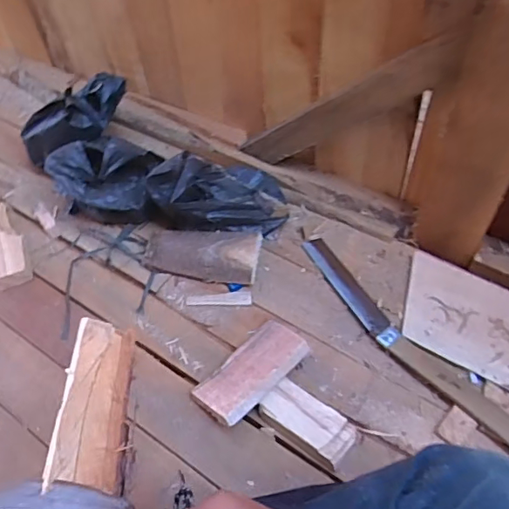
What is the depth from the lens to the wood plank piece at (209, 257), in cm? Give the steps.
Edge pixels: (144, 252), (258, 259)
Physical size parallel to the image plane ≈ 17.7 cm
Size in pixels = √((258 - 144)² + (259 - 252)²) = 114 px
Focal length ≈ 530 px
Depth = focal length · physical size / size in pixels = 530 · 17.7 / 114 = 82.3 cm
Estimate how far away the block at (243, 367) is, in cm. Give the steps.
Edge pixels: (208, 413), (296, 332)
Physical size parallel to the image plane ≈ 15.5 cm
Size in pixels = √((296 - 208)² + (413 - 332)²) = 120 px
Depth = focal length · physical size / size in pixels = 530 · 15.5 / 120 = 68.5 cm
